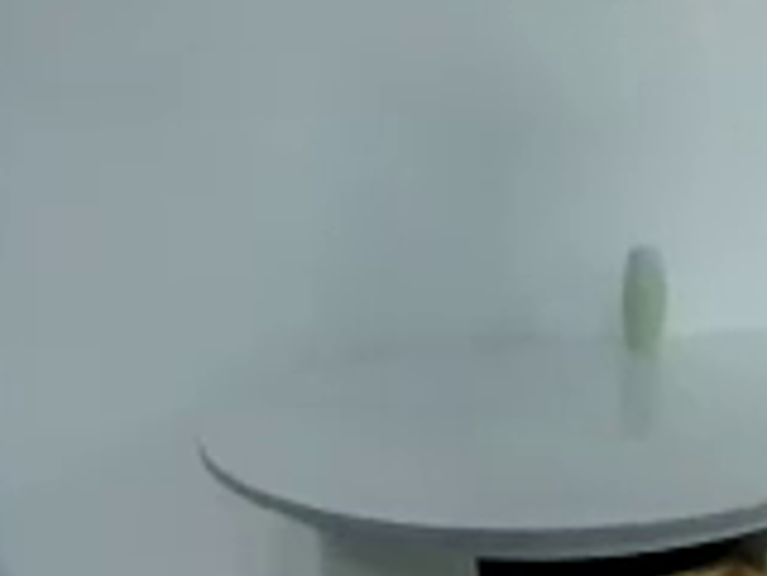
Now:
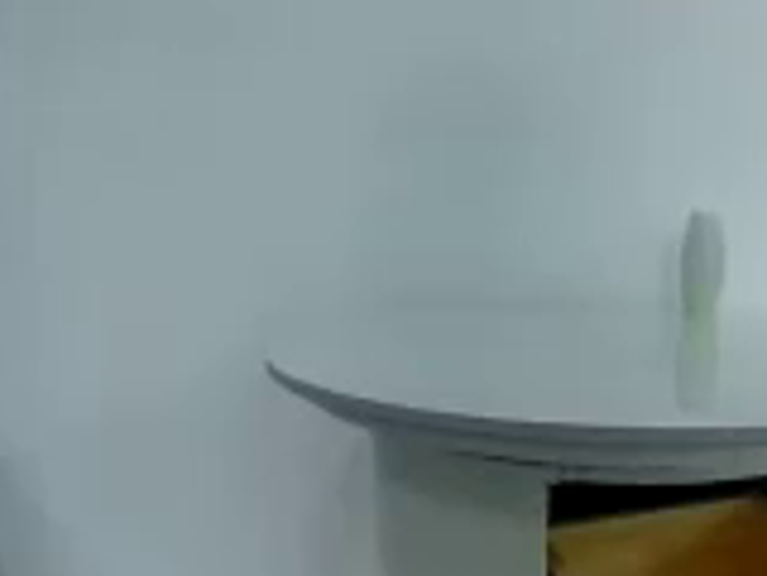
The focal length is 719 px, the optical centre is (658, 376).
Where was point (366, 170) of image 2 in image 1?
[306, 218]
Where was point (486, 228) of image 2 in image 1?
[428, 270]
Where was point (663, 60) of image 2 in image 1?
[601, 92]
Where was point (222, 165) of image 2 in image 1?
[162, 220]
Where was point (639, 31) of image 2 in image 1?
[576, 64]
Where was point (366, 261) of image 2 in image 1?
[310, 309]
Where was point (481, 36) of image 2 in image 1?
[416, 77]
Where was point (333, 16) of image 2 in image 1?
[266, 64]
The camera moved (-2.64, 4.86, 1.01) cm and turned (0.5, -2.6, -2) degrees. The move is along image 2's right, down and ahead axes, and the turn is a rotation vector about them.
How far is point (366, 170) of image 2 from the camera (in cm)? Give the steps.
In image 1: (306, 218)
Lens distortion: too large to triangulate
Depth ≈ 77.6 cm
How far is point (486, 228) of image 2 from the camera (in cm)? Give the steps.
In image 1: (428, 270)
Lens distortion: small
With the camera's turn undone = (428, 270) rotated by (-0.5, 2.6, 2) degrees = (467, 270)
Shift in y = 270 - 228 = 42 px
Pixels from centre = 270 - 376 = -106 px
Depth = (focal length × move down - pixels from centre × move ahead) / shift = (719 × 4.86 - (-106) × 1.01) / 42 = (3494.34 - (-107.06)) / 42 = 3601.4 / 42 = 85.7 cm
